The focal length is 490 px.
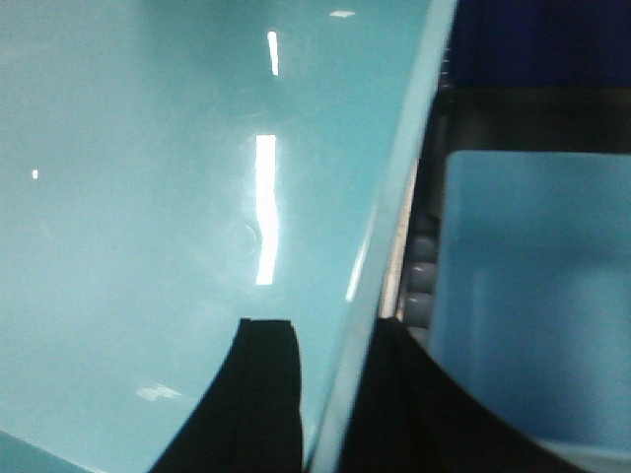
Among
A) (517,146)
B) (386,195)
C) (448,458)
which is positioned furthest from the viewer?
(517,146)

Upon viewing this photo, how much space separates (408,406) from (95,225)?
167 millimetres

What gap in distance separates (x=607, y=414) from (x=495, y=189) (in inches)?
6.80

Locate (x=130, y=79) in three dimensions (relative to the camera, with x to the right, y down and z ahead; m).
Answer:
(-0.079, -0.061, 0.210)

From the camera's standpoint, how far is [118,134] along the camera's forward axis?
0.207m

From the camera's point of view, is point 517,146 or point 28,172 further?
point 517,146

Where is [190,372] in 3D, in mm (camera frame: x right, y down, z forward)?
(-46, 56, 181)

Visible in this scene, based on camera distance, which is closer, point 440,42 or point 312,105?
point 440,42

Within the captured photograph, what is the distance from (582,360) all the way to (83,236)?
1.116 feet

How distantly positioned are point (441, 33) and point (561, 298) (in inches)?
12.15

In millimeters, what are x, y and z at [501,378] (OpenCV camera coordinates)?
(136, 116, 360)

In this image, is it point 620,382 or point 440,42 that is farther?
point 620,382

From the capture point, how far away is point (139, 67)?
21.1 cm

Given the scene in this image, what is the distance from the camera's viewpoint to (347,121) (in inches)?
7.64

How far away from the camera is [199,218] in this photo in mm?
194

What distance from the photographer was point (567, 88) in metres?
0.566

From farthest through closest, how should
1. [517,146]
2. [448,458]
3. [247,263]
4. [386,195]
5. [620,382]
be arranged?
[517,146]
[620,382]
[247,263]
[386,195]
[448,458]

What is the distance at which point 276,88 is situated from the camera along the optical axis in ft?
0.652

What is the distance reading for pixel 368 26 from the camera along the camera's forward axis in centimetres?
19.9

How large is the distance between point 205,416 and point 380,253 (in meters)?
0.062

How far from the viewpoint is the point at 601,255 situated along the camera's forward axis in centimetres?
40.0

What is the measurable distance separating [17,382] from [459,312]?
11.89 inches

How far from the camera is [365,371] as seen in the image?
90 millimetres
